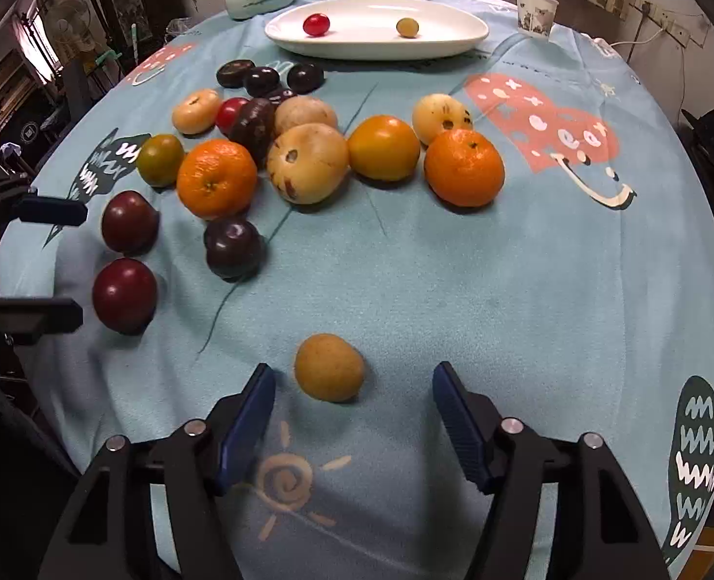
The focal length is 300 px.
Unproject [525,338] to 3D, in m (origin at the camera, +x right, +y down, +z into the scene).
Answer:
(0.079, 0.023, 0.123)

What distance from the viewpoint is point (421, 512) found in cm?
9.3

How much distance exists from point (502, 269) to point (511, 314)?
0.95 inches

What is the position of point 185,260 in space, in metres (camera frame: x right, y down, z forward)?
(-0.097, -0.017, 0.149)

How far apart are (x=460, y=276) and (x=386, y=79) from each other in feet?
0.611

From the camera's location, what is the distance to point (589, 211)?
148 mm

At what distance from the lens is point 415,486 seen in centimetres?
9.9

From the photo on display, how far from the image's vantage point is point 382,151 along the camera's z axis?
0.459 feet

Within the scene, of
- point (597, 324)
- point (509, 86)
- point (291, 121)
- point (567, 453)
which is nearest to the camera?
point (567, 453)

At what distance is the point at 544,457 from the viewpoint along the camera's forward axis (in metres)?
0.058

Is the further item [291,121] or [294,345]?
[291,121]

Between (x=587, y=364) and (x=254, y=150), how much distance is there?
21.7 centimetres

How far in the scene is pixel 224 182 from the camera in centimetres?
13.3

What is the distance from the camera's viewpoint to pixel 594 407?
0.104 meters

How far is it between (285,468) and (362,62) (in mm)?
311

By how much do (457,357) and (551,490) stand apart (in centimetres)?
8.4

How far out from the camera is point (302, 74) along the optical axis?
19.8cm

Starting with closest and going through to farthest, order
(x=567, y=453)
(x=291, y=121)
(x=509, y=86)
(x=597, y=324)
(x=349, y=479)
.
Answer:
(x=567, y=453) < (x=349, y=479) < (x=597, y=324) < (x=291, y=121) < (x=509, y=86)

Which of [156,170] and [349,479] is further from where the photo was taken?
[156,170]

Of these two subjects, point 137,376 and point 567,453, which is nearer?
point 567,453

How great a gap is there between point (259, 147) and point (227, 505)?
7.31 inches

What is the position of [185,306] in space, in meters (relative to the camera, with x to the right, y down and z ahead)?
(-0.089, 0.008, 0.138)

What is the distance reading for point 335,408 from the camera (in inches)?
4.59
